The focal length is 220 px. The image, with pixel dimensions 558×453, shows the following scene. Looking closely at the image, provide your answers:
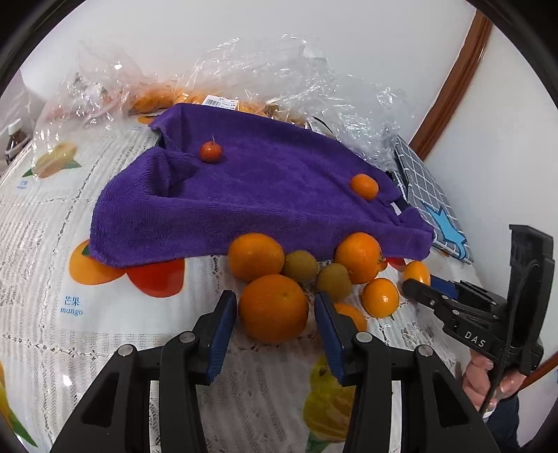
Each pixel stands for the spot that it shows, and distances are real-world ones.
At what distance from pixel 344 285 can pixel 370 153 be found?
0.306m

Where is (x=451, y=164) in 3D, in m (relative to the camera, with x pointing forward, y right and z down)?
(0.488, 0.570, -0.251)

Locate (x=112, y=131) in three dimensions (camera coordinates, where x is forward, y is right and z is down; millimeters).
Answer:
(189, -211, -142)

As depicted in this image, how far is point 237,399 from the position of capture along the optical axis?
89mm

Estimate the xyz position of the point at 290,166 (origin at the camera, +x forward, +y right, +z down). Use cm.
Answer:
(26.0, 1.9, -9.5)

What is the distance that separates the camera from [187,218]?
0.118 m

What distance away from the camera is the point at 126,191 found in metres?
0.103

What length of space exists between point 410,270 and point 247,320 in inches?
6.94

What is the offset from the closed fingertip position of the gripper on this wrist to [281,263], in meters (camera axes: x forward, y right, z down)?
(0.006, 0.004, -0.021)

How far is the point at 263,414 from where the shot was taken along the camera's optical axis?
0.284 feet

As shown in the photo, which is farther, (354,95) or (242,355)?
(354,95)

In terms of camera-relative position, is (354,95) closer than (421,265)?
No

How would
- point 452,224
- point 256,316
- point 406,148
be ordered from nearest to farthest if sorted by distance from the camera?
point 256,316 → point 452,224 → point 406,148

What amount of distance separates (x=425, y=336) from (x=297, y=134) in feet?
1.047

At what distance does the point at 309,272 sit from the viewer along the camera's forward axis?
0.146 meters

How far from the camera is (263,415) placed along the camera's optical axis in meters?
0.086

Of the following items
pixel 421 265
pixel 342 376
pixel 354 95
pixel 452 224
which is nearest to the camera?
pixel 342 376

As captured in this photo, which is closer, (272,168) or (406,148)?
(272,168)

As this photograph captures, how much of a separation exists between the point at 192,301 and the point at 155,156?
10.8 cm

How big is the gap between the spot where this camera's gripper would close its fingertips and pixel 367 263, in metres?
0.076

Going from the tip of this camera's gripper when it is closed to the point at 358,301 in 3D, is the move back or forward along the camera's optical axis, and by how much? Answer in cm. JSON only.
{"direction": "forward", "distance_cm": 3.6}

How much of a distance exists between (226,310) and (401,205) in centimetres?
30.4

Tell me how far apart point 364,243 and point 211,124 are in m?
0.233

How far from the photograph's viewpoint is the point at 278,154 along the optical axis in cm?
27.4

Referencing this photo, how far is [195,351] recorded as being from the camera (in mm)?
70

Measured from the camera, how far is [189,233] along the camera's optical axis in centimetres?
12.4

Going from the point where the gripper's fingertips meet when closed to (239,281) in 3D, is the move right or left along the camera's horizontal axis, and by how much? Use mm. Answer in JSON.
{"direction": "left", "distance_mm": 24}
